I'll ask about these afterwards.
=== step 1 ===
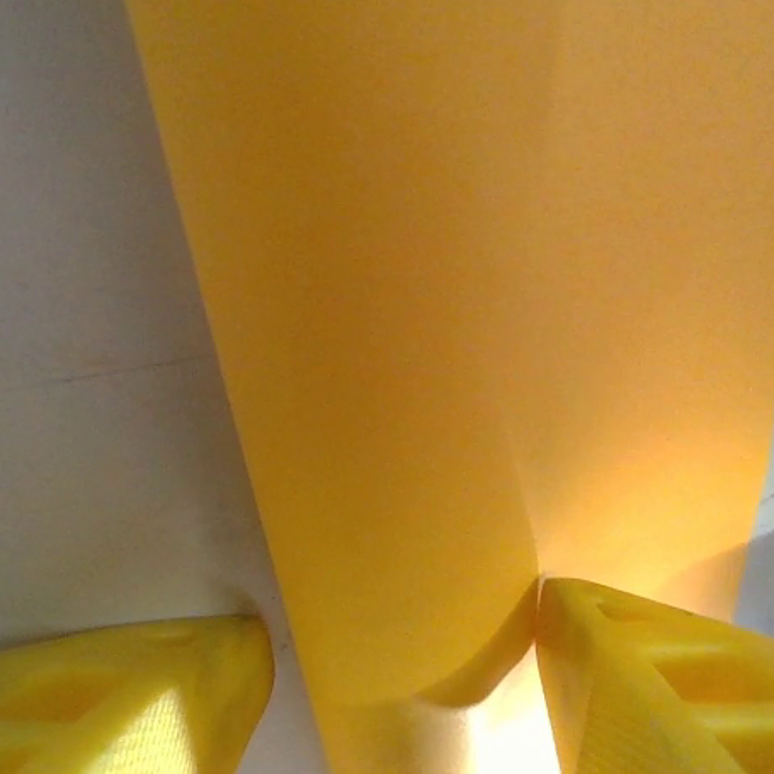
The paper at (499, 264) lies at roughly 7.8 cm from the camera.
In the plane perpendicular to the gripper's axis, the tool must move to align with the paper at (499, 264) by 1.4 cm to the right and 4.9 cm up.
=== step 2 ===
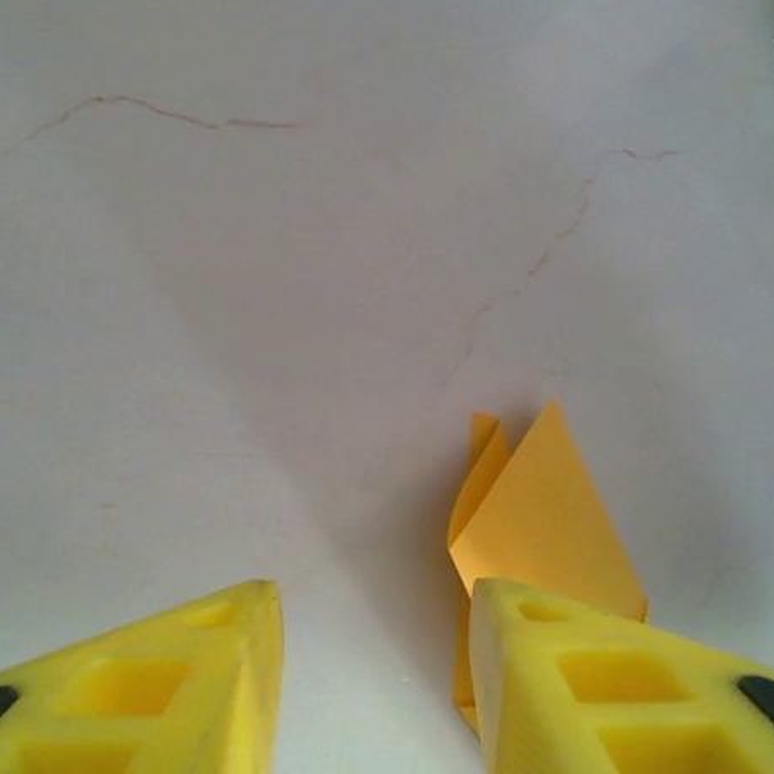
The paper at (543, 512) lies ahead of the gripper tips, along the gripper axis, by 13.5 cm.
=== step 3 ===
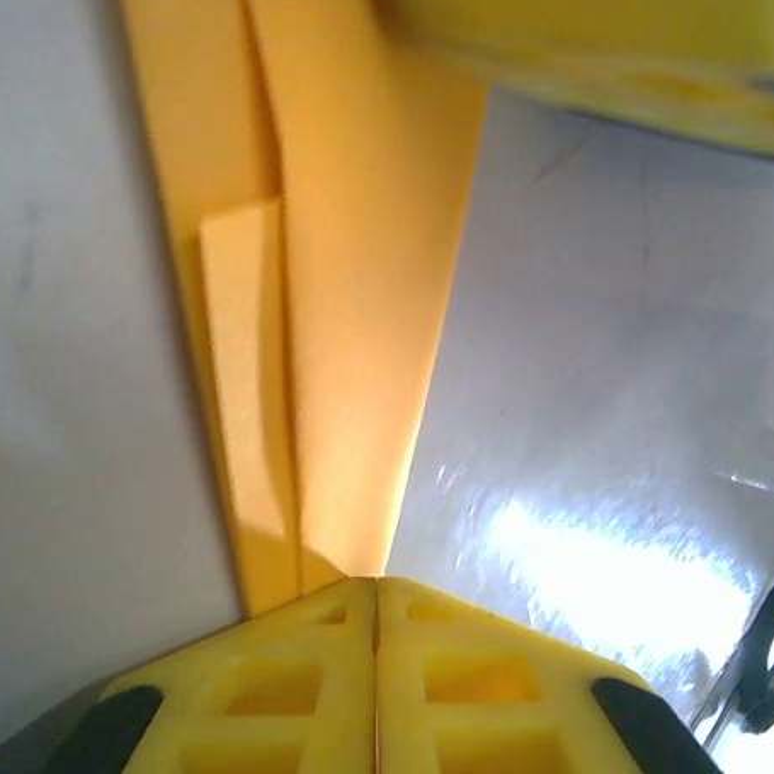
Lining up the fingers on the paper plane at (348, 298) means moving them 0.4 cm to the left and 4.5 cm up.
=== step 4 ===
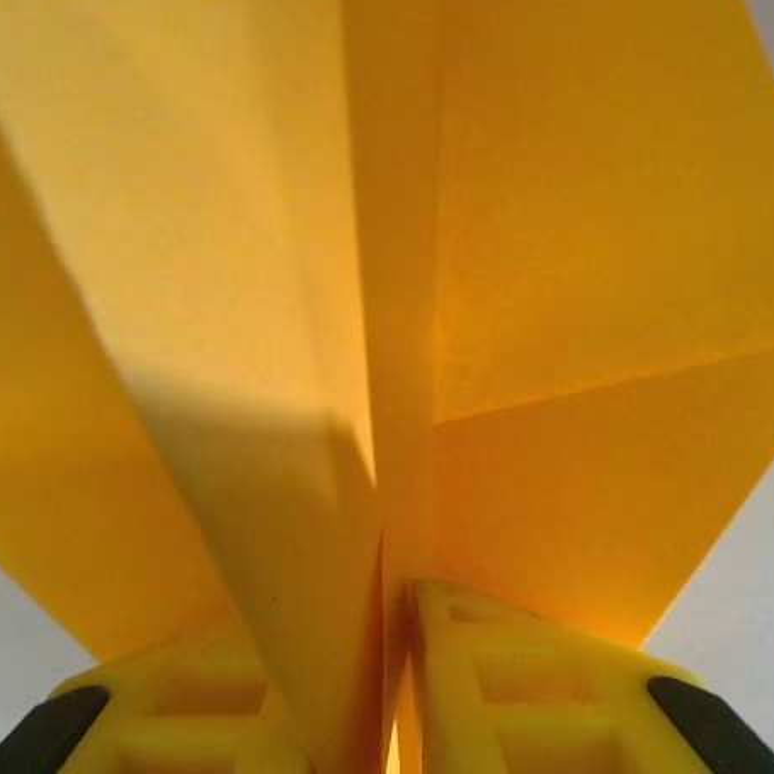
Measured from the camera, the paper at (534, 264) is 8.6 cm away.
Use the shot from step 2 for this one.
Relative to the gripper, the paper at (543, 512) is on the right.
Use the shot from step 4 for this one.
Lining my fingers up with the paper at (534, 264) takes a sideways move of 2.0 cm to the right.
